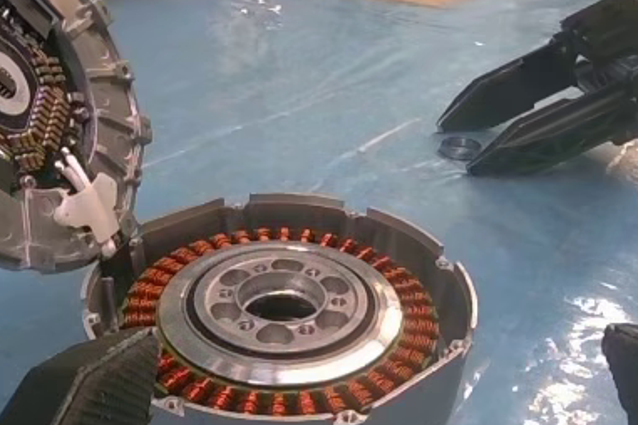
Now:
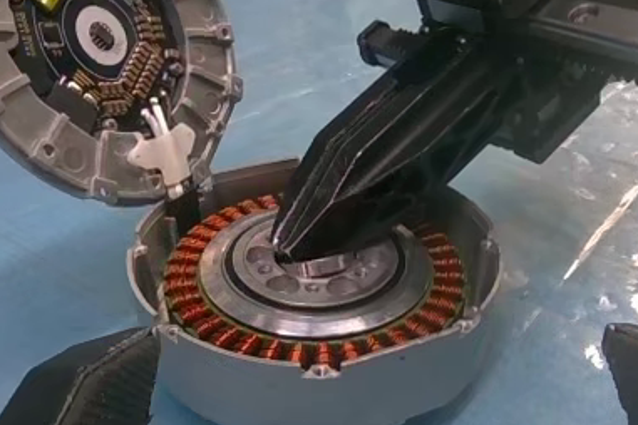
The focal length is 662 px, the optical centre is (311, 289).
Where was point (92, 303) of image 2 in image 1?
[4, 370]
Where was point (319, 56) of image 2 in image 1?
[244, 92]
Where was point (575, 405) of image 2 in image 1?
out of view
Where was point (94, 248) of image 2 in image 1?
[5, 305]
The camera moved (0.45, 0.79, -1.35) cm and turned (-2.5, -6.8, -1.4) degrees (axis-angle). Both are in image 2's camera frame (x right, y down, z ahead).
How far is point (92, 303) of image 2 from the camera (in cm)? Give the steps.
Match in image 1: (4, 370)
Lens distortion: small
With the camera's turn undone = (4, 370) rotated by (2.5, 6.8, 1.4) degrees = (94, 332)
Shift in y = 332 - 303 = 29 px
Pixels from centre = 332 - 289 = 43 px
Depth = (focal length × move down - pixels from centre × move ahead) / shift = (662 × 0.79 - 43 × (-1.35)) / 29 = (522.98 - (-58.05)) / 29 = 581.03 / 29 = 20.0 cm
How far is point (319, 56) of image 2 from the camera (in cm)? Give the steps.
Match in image 1: (244, 92)
Lens distortion: small
With the camera's turn undone = (244, 92) rotated by (2.5, 6.8, 1.4) degrees = (328, 60)
Shift in x = 328 - 319 = 9 px, too small to triangulate
Depth ≈ 38.8 cm
